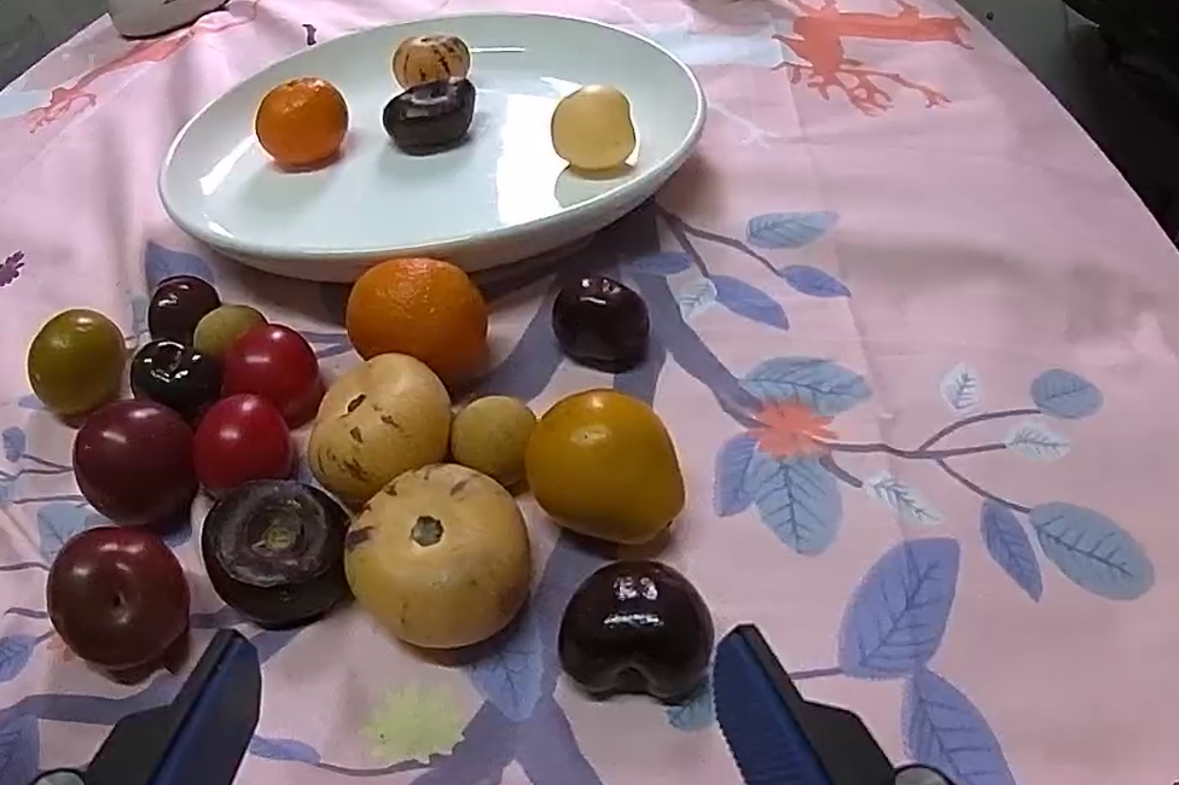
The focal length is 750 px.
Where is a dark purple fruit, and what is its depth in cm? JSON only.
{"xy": [638, 629], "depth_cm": 15.9}
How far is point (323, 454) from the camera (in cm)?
19.8
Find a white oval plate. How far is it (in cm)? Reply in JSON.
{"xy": [498, 199], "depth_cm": 30.6}
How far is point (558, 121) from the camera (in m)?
0.301
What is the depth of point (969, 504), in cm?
18.5
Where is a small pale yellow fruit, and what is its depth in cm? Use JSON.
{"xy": [437, 553], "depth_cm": 17.0}
